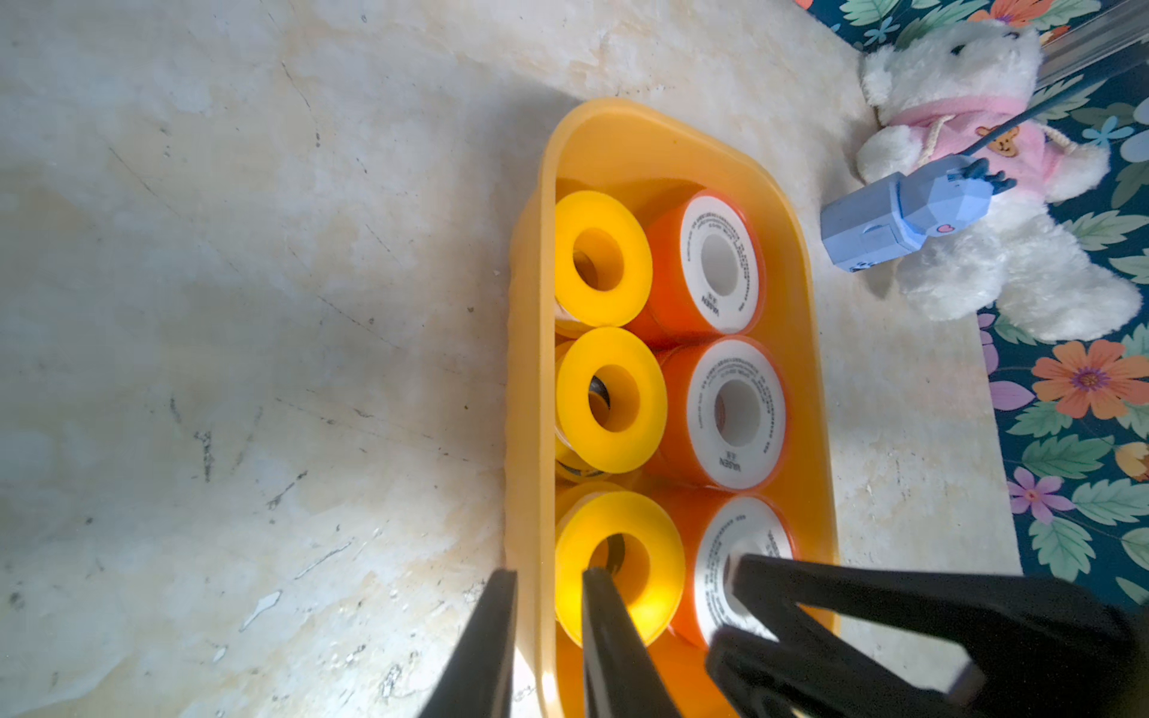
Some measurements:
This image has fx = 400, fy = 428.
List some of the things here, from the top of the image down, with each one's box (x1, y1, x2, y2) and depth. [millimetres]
white teddy bear: [857, 21, 1141, 341], 391 mm
blue plastic toy: [822, 154, 1016, 272], 314 mm
yellow tape roll: [555, 190, 653, 337], 188 mm
orange tape roll: [626, 190, 765, 349], 209 mm
yellow tape roll: [555, 327, 667, 474], 160 mm
orange tape roll: [645, 336, 786, 491], 198 mm
yellow tape roll: [555, 482, 686, 646], 155 mm

